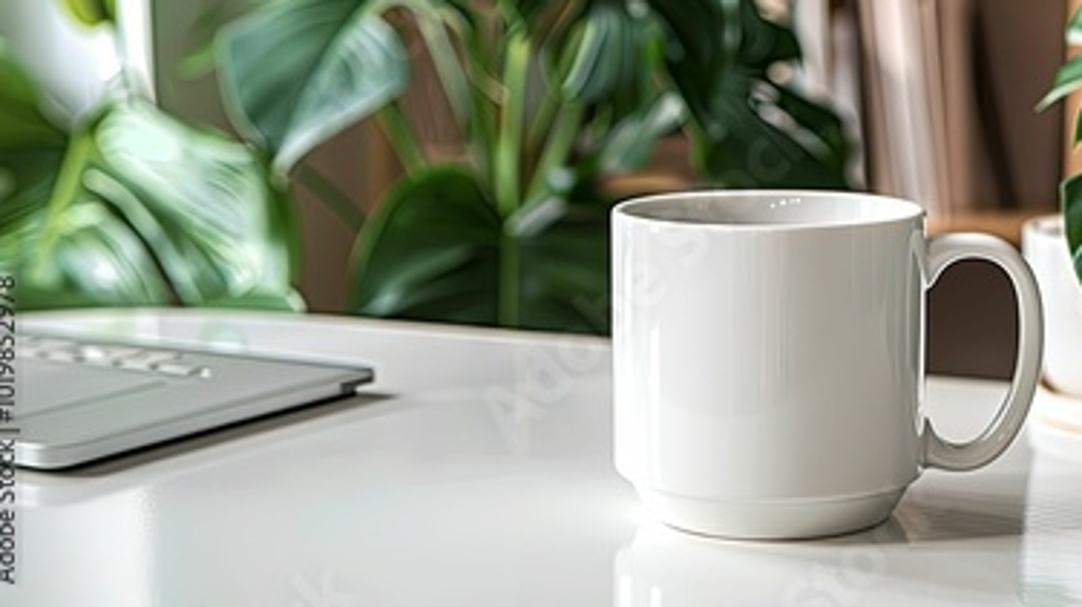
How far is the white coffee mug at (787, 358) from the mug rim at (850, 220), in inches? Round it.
About 3 in

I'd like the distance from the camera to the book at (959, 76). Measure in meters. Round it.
About 2.20 m

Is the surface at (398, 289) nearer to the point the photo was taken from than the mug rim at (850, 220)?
No

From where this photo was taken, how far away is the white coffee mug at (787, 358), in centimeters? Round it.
About 92 cm

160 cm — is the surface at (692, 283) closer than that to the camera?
Yes

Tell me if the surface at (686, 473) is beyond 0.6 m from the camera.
Yes

